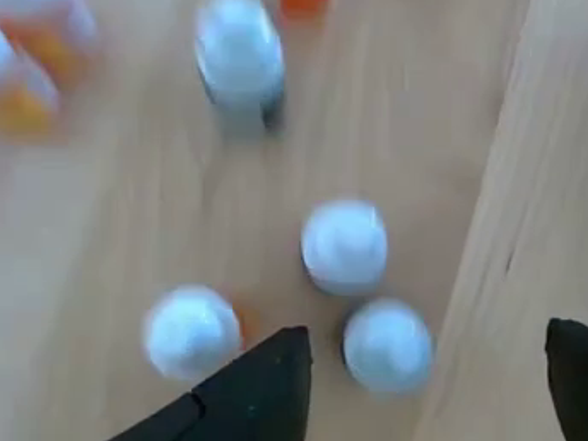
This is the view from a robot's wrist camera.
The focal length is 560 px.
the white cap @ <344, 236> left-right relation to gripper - left
